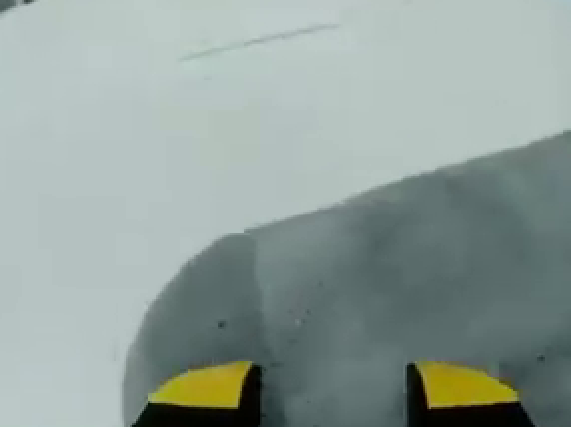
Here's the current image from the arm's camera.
Does the white table at 128,120 appear deeper in the image than the surface at 6,6? Return a boolean.
false
Next, the distance between the surface at 530,56 and the white table at 128,120. (in centimeters)
31.8 centimetres
i need the depth for the surface at 338,16
(in centimeters)
37.4 centimetres
